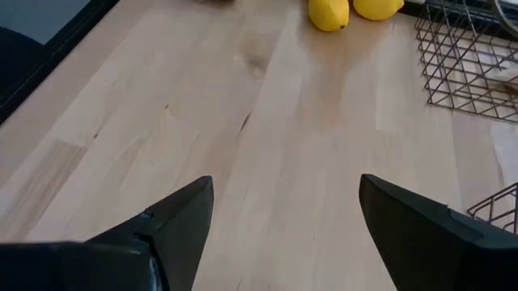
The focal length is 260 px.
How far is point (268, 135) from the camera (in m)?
0.28
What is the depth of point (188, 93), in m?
0.30
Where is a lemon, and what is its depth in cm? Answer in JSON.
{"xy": [328, 11], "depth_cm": 35.3}
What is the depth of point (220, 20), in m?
0.37
